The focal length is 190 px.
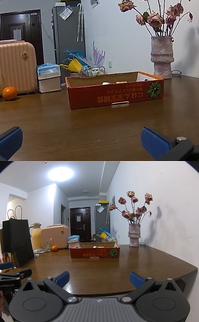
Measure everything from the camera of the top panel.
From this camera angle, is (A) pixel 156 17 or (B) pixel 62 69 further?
(B) pixel 62 69

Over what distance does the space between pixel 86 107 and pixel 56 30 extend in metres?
2.984

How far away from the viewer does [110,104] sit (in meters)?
0.587

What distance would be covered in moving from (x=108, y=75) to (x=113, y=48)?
4.881 feet

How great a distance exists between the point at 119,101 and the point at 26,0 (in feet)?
16.386

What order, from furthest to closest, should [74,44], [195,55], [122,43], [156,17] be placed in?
1. [74,44]
2. [122,43]
3. [195,55]
4. [156,17]

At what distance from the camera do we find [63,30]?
331.1 cm

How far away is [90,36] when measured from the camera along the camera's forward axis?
121.42 inches

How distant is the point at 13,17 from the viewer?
449.8 cm

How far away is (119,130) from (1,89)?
1.859ft

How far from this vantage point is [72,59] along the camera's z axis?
3104mm

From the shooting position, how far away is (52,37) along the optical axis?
491.5 cm

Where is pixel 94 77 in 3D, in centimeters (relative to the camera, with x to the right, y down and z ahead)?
(-2.1, -1.3, 79.3)

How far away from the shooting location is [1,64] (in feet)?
2.384

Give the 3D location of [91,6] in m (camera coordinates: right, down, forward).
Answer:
(-0.106, -1.183, 2.807)

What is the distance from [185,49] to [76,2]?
282.5cm

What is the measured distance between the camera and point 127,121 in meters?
0.455

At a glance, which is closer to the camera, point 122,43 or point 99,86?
point 99,86

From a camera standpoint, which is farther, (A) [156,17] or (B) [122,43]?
(B) [122,43]

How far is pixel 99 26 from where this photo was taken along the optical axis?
2.629 m

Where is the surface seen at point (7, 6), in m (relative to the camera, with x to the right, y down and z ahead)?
(-2.468, -2.056, 4.383)

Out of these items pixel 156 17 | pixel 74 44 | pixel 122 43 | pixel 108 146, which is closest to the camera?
pixel 108 146

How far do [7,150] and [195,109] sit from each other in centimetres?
51.9
